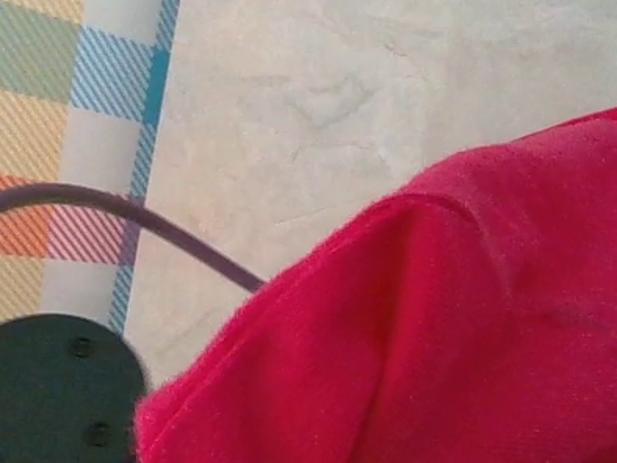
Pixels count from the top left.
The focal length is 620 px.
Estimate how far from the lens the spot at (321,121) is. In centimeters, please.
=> 44.1 cm.
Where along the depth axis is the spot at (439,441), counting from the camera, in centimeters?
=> 8.2 cm.
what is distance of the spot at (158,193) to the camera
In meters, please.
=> 0.639 m.
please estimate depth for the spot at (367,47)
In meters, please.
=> 0.413 m.
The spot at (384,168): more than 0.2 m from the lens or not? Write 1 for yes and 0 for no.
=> 1
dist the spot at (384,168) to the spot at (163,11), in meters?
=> 0.458 m.
